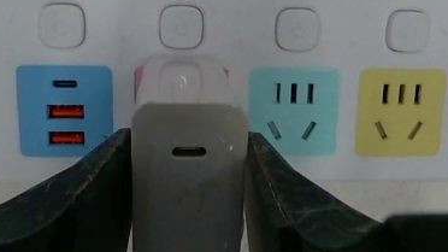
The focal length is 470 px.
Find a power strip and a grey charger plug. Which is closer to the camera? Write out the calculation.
Power strip: pixel (373, 81), depth: about 17.7 cm
Grey charger plug: pixel (188, 121), depth: about 11.8 cm
Compare the depths: 11.8 < 17.7
Closer: grey charger plug
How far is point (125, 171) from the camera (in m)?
0.127
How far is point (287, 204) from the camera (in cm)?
8.7
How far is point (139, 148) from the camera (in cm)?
11.9
